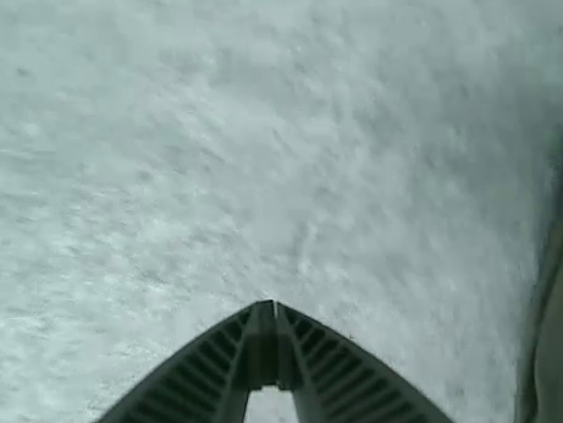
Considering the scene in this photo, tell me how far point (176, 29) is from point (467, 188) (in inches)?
5.99

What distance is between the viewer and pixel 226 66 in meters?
0.26

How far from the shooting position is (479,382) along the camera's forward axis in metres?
0.25

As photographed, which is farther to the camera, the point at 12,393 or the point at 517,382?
the point at 12,393

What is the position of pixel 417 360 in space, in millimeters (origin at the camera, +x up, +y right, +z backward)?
(-68, 62, -249)

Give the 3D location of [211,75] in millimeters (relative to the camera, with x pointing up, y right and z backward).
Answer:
(63, -32, -259)

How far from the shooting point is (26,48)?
0.27m

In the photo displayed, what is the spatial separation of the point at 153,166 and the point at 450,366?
0.546 ft

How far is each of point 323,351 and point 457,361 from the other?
159 mm

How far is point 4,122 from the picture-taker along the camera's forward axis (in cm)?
27.5

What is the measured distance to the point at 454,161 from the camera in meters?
0.24

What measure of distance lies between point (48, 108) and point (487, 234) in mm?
214

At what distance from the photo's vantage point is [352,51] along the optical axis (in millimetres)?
249

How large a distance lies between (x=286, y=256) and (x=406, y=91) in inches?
3.64

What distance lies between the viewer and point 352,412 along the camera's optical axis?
9.2cm

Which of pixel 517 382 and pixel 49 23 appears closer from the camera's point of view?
pixel 517 382

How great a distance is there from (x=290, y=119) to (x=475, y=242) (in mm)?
101

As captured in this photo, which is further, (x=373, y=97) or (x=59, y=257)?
(x=59, y=257)

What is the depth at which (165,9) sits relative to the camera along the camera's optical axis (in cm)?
26.2

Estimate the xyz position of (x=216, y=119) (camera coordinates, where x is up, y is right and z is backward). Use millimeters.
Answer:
(43, -30, -260)

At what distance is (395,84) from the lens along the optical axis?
24.6 centimetres
